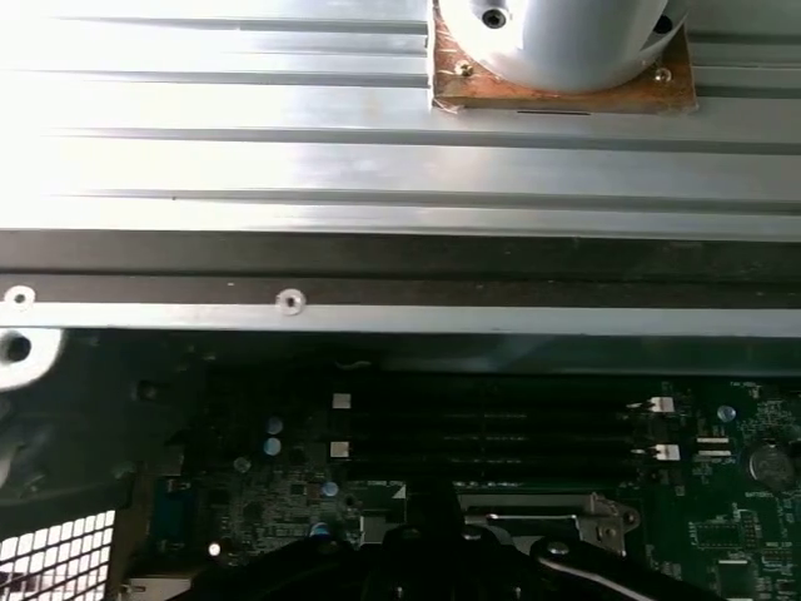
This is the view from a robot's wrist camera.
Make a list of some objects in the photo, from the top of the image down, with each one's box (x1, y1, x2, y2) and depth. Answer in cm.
- silver metal cylinder: [439, 0, 691, 93], 26.6 cm
- green circuit board: [151, 373, 801, 601], 22.4 cm

